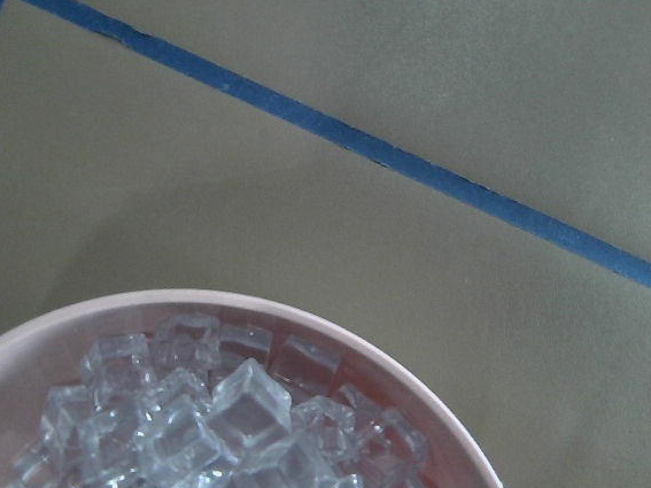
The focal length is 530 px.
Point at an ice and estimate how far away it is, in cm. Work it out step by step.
Position in the image: (114, 368)
Endpoints: (83, 382), (148, 353)
Span in the image = sqrt((148 - 83)^2 + (382 - 353)^2) = 71 px
Actual span ≈ 2.6 cm
Depth = focal length * actual span / span in the image = 530 * 2.6 / 71 = 19.4 cm
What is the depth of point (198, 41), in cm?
24.0
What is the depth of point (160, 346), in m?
0.20
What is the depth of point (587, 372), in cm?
24.2
